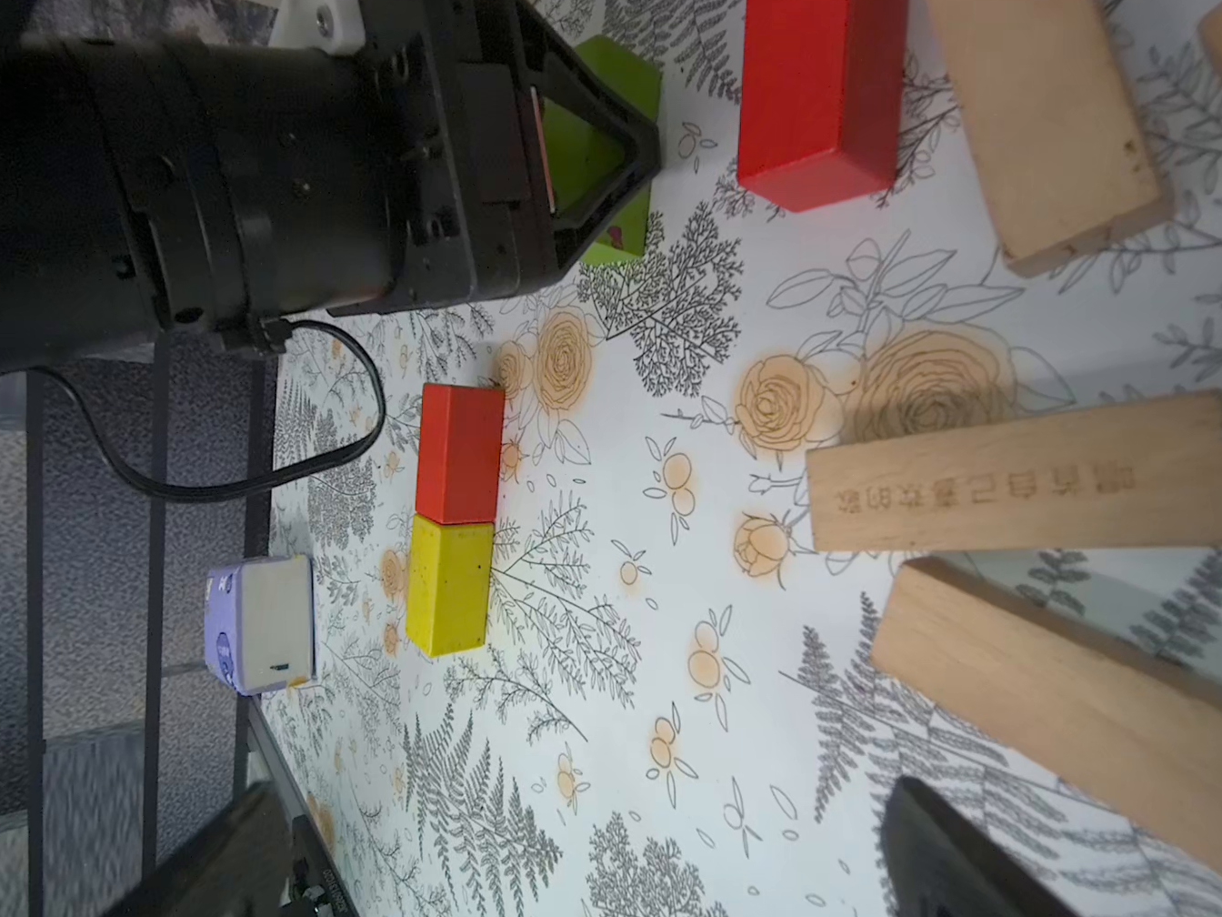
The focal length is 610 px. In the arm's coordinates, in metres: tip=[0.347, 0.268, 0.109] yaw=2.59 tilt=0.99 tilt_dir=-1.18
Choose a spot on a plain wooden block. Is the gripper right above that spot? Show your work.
Plain wooden block: at (1074, 192)
Where the gripper would land: (878, 689)
Offset right in the picture ~ 0.047 m
Offset up in the picture ~ 0.099 m
Picture right, in the arm's axes = (cos(yaw), sin(yaw)) = (cos(2.59), sin(2.59)) = (-0.852, 0.524)
Picture up, in the arm's axes = (-sin(yaw), cos(yaw)) = (-0.524, -0.852)
Move = offset right * picture right + offset up * picture up = 0.047 * (-0.852, 0.524) + 0.099 * (-0.524, -0.852) = (-0.092, -0.060) m
New position = tip + move = (0.347, 0.268) + (-0.092, -0.060) = (0.255, 0.208) m
Length of the move = sqrt((-0.092)**2 + (-0.060)**2) = 0.110 m
Lined up (within 0.02 m)? 0.110 >= 0.02, so no
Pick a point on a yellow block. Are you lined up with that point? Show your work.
Yellow block: at (450, 548)
Where the gripper would land: (878, 689)
Offset right in the picture ~ -0.187 m
Offset up in the picture ~ 0.023 m
Picture right, in the arm's axes = (cos(yaw), sin(yaw)) = (cos(2.59), sin(2.59)) = (-0.852, 0.524)
Picture up, in the arm's axes = (-sin(yaw), cos(yaw)) = (-0.524, -0.852)
Move = offset right * picture right + offset up * picture up = -0.187 * (-0.852, 0.524) + 0.023 * (-0.524, -0.852) = (0.147, -0.118) m
New position = tip + move = (0.347, 0.268) + (0.147, -0.118) = (0.494, 0.150) m
Length of the move = sqrt(0.147**2 + (-0.118)**2) = 0.189 m
Lined up (within 0.02 m)? 0.189 >= 0.02, so no
